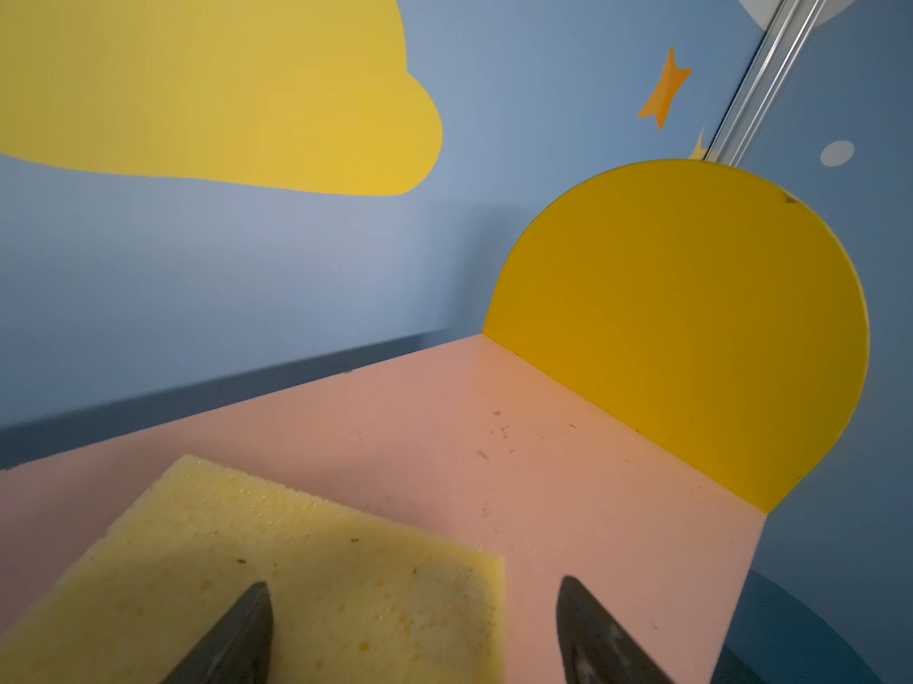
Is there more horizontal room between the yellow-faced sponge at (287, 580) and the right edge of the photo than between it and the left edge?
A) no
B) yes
B
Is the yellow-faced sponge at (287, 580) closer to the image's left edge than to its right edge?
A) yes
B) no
A
